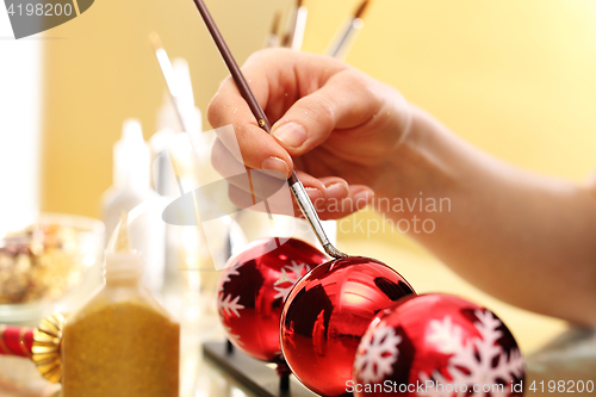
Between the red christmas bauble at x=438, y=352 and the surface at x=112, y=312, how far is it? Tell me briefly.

About 161 mm, straight-line.

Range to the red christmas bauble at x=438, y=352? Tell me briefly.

271 mm from the camera.

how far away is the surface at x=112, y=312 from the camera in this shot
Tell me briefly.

Around 342 mm.

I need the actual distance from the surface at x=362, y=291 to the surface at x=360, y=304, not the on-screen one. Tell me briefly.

approx 6 mm

